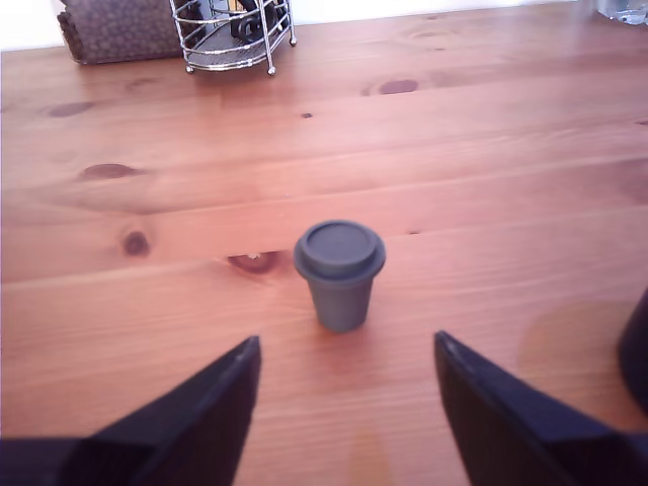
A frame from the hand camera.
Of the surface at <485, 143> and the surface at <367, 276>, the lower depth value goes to the surface at <367, 276>.
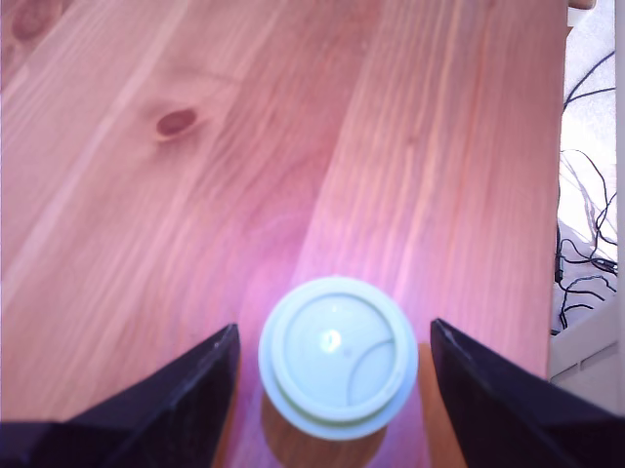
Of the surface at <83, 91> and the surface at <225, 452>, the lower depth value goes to the surface at <225, 452>.
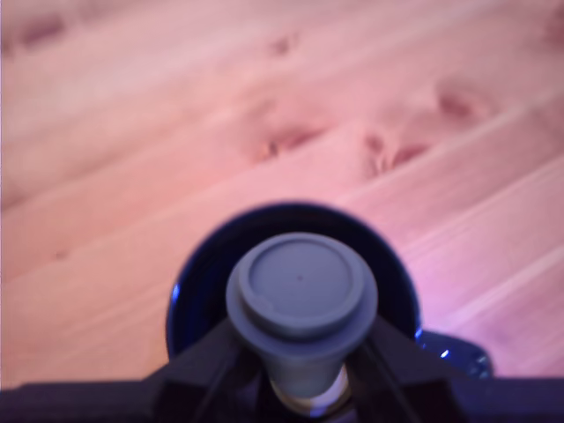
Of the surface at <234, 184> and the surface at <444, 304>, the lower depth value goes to the surface at <444, 304>.
